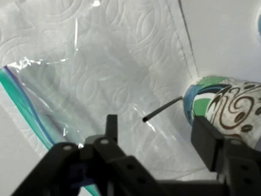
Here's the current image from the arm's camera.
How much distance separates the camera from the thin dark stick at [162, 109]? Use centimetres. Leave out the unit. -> 25.2
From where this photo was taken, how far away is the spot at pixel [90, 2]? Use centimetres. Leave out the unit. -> 19.8
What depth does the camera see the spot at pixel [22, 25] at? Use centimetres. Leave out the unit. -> 19.1
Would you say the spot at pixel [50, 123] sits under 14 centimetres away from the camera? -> nope
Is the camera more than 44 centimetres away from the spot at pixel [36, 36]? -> nope
